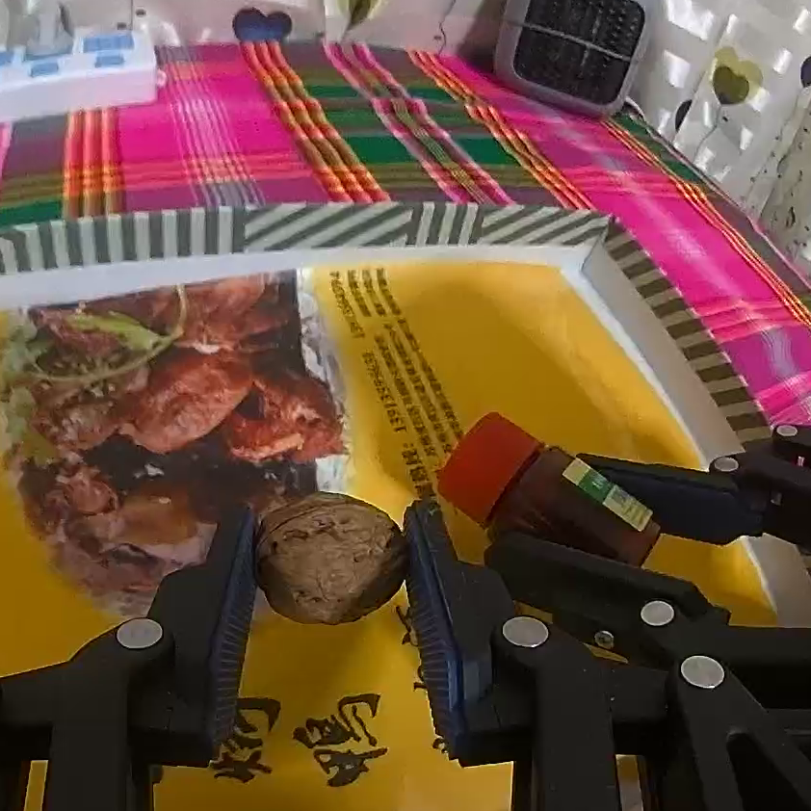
Measured end to end, the red cap at (498, 450) is approximately 26 millimeters.
For the small grey heater at (578, 19) versus the red cap at (498, 450), closer to the camera is the red cap.
From the viewpoint of this photo, the power strip at (101, 66) is 307 millimeters away.
